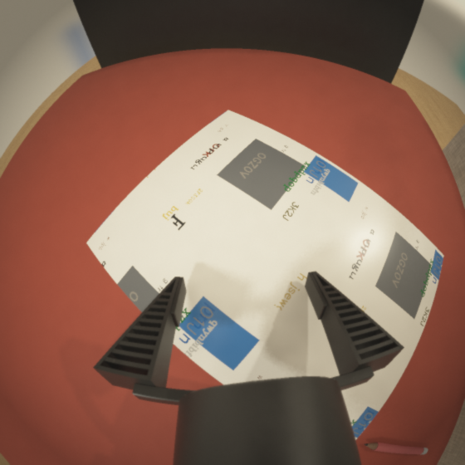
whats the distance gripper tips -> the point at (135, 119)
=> approx 24.4cm
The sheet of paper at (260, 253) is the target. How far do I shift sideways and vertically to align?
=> The move is 1.1cm to the right and 0.7cm up.
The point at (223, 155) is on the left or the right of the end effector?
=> left
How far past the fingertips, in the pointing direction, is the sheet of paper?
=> That'd be 2.3cm.
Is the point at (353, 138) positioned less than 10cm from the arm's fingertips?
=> no
